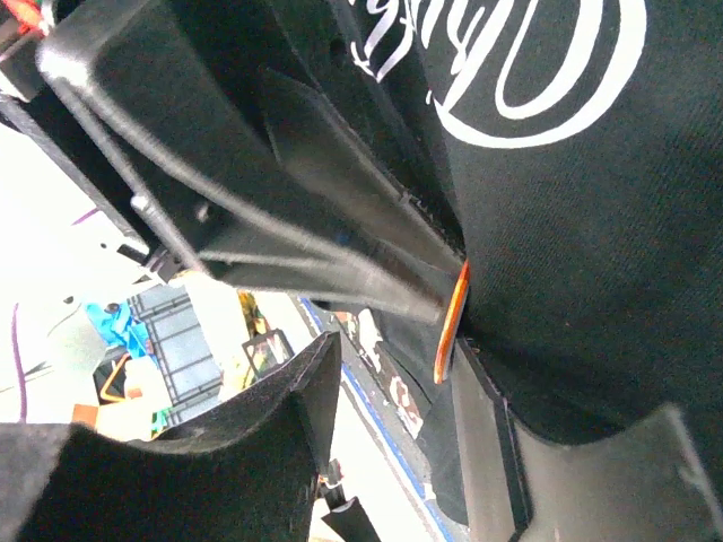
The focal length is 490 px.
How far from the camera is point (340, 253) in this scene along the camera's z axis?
13.7 centimetres

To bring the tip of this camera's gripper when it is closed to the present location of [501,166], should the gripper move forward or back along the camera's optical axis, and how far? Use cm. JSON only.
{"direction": "back", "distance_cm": 2.9}

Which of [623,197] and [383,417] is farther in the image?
[383,417]

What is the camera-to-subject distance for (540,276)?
121mm

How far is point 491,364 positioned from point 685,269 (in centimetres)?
4.5

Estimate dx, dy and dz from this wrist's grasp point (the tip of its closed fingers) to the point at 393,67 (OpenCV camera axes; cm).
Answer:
(0.0, -8.5, 0.5)

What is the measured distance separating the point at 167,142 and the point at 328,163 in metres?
0.06

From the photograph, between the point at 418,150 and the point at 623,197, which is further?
the point at 418,150

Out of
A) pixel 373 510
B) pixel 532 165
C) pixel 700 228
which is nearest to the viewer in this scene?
pixel 700 228

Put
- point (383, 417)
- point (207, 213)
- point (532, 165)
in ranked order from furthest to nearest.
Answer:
1. point (383, 417)
2. point (207, 213)
3. point (532, 165)

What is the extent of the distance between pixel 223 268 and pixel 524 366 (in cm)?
10.2

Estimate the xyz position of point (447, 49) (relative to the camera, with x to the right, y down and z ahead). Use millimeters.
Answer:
(22, -56, 122)

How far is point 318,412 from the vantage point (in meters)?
0.10

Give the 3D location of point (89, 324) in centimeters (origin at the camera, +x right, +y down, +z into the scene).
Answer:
(-65.4, 13.0, 123.4)

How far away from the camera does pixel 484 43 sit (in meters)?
0.11

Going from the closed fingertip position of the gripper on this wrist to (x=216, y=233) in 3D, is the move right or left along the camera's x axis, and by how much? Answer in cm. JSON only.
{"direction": "left", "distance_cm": 5.4}

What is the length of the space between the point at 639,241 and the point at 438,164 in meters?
0.07

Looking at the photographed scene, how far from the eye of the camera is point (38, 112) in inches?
4.45

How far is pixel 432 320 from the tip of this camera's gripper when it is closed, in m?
0.01

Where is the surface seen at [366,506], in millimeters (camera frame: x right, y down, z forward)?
(9, 386, 798)

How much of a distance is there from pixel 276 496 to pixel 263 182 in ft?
0.25

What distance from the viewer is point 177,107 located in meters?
0.10

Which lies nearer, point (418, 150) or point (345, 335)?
point (418, 150)

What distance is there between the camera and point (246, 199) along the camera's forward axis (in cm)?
11.9

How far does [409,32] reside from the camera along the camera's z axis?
5.47 inches

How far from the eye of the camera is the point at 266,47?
0.14m

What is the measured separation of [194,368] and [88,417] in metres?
0.57
